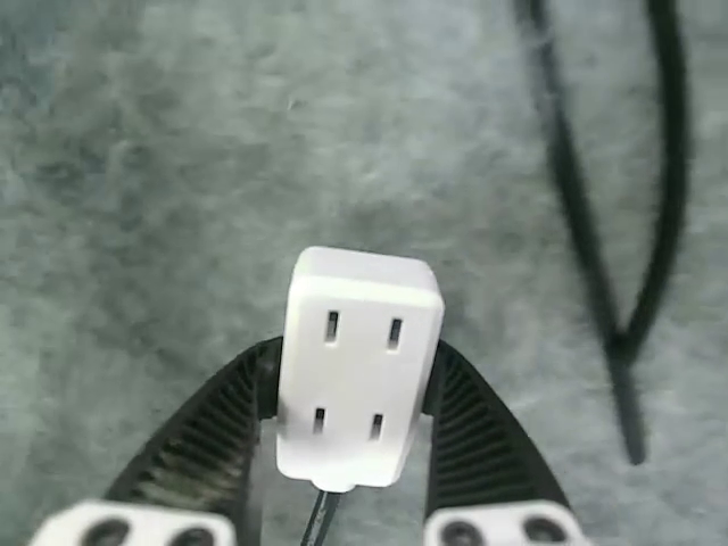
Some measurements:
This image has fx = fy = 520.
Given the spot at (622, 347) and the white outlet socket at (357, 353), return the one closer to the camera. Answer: The white outlet socket at (357, 353).
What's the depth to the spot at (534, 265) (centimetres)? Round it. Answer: 14 centimetres.
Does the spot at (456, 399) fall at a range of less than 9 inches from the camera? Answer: Yes.
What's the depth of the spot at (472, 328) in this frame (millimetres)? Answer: 141 millimetres.
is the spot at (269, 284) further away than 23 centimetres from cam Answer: No.
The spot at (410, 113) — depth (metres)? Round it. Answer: 0.13 metres.
